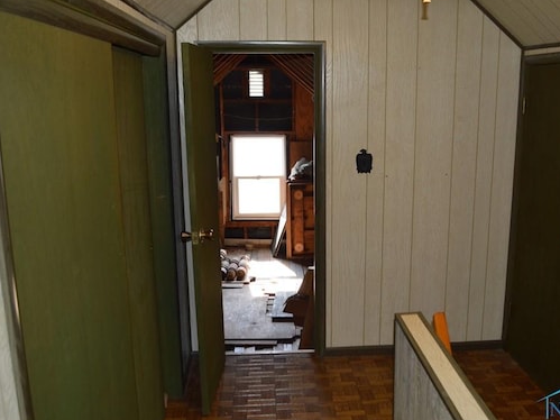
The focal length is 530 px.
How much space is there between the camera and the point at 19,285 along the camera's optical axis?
1.33 meters

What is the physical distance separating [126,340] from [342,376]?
68.1 inches

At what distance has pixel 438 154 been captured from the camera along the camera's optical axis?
345cm

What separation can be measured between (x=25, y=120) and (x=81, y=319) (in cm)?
67

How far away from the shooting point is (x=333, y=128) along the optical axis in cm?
337

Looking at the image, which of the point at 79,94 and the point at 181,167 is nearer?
the point at 79,94

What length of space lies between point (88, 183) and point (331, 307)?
225 centimetres

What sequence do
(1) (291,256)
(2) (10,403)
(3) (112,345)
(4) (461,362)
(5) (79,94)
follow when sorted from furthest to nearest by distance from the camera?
(1) (291,256)
(4) (461,362)
(3) (112,345)
(5) (79,94)
(2) (10,403)

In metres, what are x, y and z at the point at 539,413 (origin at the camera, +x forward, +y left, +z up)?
(2.99, -1.47, -1.16)

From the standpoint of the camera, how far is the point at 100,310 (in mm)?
1886

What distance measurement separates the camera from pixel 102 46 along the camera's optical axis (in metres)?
1.90

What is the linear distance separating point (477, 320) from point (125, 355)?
2.55 metres

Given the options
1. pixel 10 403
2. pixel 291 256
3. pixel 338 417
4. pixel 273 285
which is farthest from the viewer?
pixel 291 256

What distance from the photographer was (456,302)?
12.1 ft

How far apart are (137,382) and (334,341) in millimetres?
1593

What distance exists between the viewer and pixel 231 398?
323 centimetres

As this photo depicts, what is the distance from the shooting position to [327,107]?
3.34 metres

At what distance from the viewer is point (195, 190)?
284 centimetres

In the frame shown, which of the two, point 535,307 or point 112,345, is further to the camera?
point 535,307

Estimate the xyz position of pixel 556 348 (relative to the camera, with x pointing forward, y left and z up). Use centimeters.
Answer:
(308, -162, -81)

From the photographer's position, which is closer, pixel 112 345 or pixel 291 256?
pixel 112 345

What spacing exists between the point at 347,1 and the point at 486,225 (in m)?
1.72

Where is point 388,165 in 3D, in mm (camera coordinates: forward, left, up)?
(3445, -708, 288)
